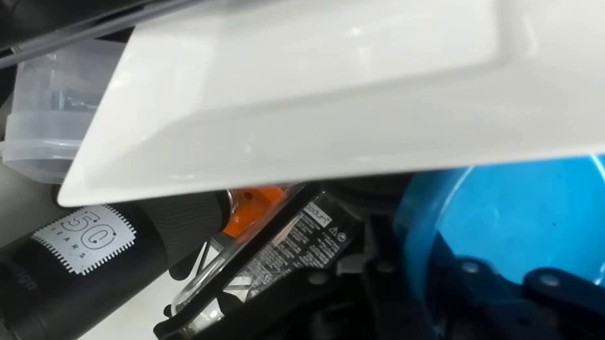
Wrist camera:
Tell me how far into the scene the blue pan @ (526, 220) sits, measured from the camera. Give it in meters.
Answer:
0.189 m
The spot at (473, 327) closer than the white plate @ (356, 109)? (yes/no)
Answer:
Yes
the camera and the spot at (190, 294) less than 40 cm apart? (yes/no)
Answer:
Yes
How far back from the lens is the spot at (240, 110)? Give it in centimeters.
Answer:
16.8 cm
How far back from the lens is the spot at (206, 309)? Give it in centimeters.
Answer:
32.2 cm
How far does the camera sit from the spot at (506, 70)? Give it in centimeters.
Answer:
12.3 cm
